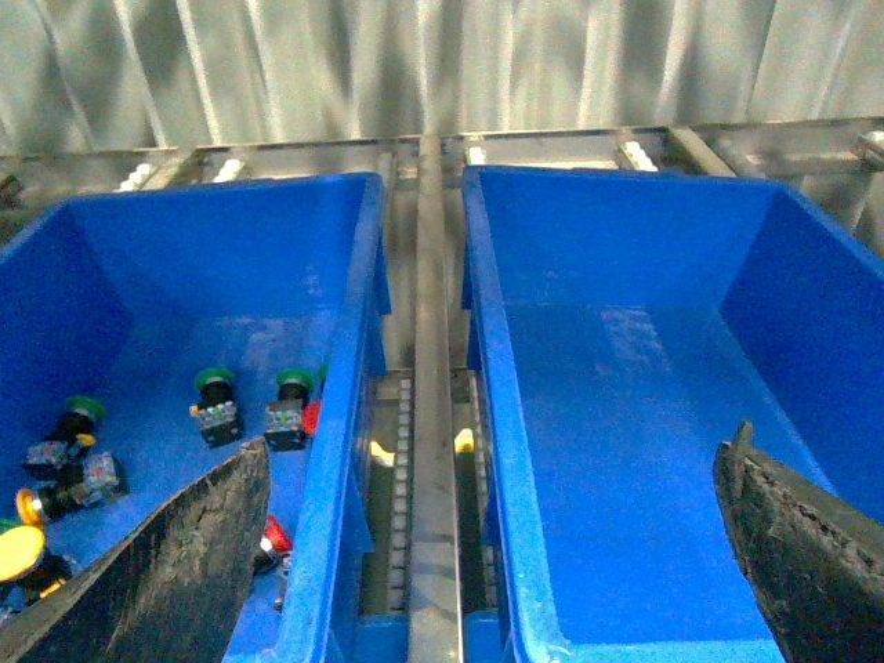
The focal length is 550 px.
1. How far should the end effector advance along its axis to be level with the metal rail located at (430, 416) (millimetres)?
336 mm.
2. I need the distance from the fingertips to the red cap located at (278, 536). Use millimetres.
382 mm.
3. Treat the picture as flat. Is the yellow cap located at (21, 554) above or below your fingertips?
Below.
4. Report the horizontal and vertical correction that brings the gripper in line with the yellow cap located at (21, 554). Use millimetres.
Left 277 mm, then down 224 mm.
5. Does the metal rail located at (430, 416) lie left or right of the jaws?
Left.
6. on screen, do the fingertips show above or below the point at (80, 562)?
Above.
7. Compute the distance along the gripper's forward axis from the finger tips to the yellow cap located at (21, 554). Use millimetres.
155 mm.
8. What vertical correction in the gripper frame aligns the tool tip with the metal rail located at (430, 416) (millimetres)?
Down 253 mm.
